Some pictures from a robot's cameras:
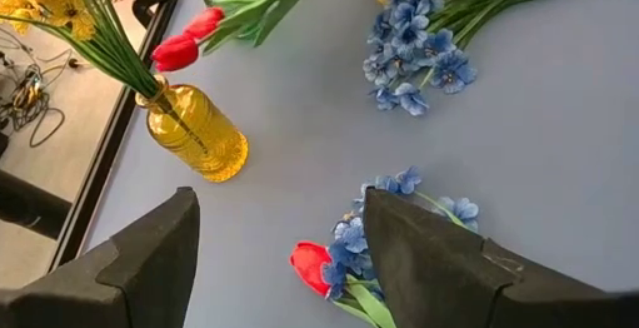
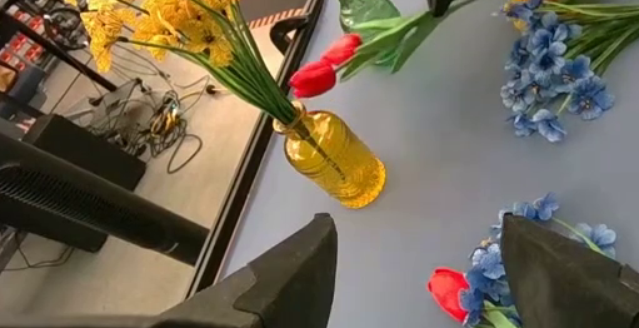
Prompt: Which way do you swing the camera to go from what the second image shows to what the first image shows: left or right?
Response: right

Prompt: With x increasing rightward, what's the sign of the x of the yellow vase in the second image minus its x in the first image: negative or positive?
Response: positive

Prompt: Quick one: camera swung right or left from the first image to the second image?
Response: left

